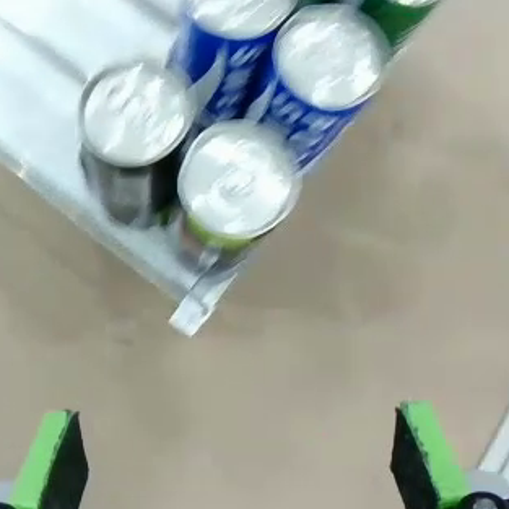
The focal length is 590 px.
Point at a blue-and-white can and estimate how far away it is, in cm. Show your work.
Pixel: (326, 72)
Endpoints: (277, 41), (357, 112)
Apparent size = √((357 − 277)² + (112 − 41)²) = 107 px
Actual size ≈ 4.8 cm
Depth = focal length × actual size ÷ apparent size = 590 × 4.8 ÷ 107 = 26.5 cm
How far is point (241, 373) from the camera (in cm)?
36.2
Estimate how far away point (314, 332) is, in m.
0.376
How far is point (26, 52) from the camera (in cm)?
37.6
